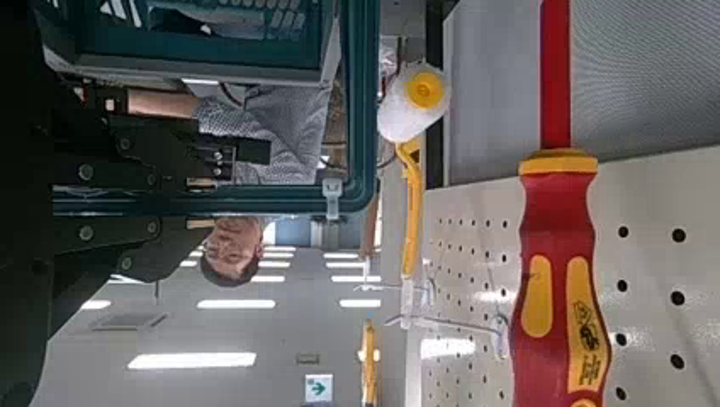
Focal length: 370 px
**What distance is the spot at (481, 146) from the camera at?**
The spot at (481, 146) is at a depth of 0.42m.

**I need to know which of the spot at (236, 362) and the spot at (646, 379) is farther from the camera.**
Ranking the spot at (236, 362) and the spot at (646, 379) by depth, the farther comes out as the spot at (236, 362).

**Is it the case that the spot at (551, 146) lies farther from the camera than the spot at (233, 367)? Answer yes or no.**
no

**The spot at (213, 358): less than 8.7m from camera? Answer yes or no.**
yes

